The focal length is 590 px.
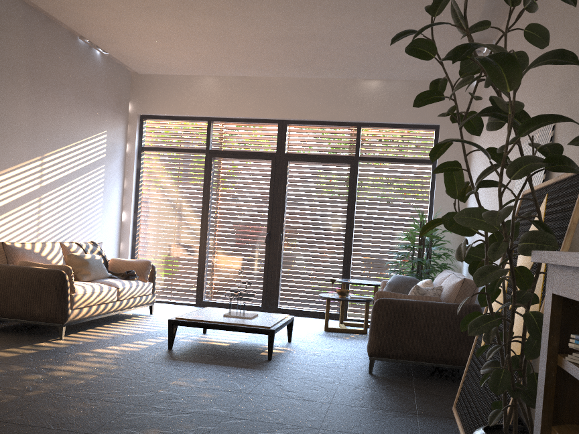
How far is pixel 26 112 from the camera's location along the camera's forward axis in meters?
6.80

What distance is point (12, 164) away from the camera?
658 cm

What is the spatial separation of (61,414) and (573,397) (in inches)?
112

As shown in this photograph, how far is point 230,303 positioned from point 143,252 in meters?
3.66

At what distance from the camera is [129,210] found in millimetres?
9233

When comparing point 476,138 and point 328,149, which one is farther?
point 328,149

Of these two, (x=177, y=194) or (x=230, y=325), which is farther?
(x=177, y=194)

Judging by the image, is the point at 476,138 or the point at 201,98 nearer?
the point at 476,138

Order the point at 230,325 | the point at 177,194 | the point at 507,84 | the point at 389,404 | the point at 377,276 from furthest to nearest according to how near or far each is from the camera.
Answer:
the point at 177,194, the point at 377,276, the point at 230,325, the point at 389,404, the point at 507,84

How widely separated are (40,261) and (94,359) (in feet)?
6.09

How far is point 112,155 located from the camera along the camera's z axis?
8866 mm

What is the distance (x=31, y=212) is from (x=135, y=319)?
69.5 inches

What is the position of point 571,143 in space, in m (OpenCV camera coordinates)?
(0.92, -0.24, 1.96)

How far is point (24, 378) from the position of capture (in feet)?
13.9

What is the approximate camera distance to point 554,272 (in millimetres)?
1872

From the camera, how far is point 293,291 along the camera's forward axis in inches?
350

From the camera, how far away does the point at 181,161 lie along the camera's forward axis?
9.31m

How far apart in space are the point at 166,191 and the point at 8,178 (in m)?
3.03

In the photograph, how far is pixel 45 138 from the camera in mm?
7184

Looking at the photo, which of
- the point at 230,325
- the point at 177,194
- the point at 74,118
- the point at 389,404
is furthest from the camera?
the point at 177,194

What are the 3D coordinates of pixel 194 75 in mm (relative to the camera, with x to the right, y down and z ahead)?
(-1448, -2140, 9150)

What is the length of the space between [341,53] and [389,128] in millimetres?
1821

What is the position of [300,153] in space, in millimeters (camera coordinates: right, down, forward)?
(165, -944, 8980)
